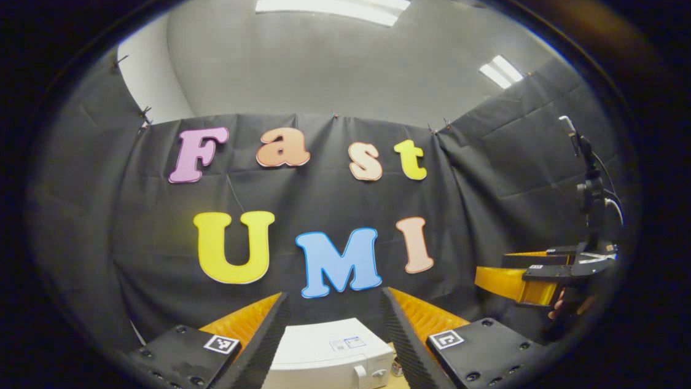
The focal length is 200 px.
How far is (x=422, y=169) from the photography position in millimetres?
1118

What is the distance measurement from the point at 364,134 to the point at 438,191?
57.6cm

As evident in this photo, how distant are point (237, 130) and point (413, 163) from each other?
100.3cm

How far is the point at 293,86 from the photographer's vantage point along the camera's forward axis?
1.794 m

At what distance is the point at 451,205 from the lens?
3.397ft

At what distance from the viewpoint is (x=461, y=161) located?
3.540 feet

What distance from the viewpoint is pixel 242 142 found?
83.6 cm

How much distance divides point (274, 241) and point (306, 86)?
1905mm

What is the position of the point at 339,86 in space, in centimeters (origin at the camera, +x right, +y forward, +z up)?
(-4.1, 184.3, 132.9)

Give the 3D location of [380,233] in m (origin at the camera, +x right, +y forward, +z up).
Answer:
(0.162, 0.872, -0.202)

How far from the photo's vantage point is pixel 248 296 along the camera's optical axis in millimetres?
582

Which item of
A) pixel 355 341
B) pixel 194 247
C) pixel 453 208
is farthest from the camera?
pixel 453 208

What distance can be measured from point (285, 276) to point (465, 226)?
0.991 meters

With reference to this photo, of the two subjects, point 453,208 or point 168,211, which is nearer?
point 168,211

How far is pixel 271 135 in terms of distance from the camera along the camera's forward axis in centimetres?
89.2

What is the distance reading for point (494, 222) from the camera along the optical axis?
32.46 inches

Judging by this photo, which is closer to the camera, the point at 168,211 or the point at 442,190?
the point at 168,211

